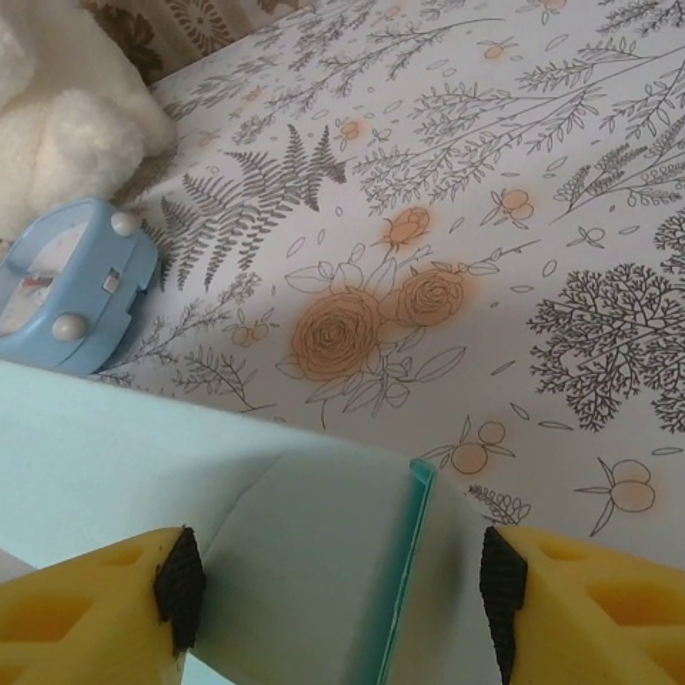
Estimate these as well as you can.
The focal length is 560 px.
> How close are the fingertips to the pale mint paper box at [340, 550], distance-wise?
1.0 cm
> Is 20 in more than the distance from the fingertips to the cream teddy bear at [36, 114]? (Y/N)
Y
